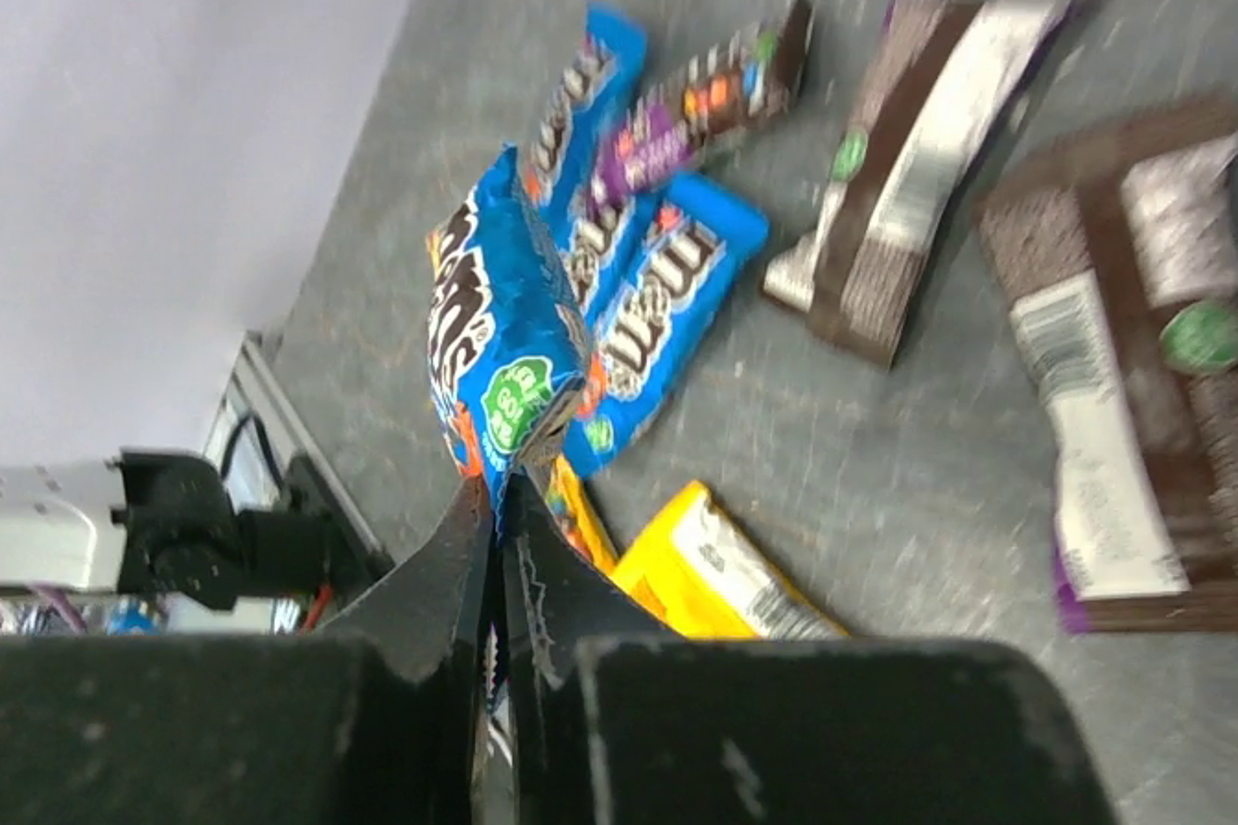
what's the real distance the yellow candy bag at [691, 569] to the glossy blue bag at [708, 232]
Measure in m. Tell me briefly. Straight line: 0.134 meters.
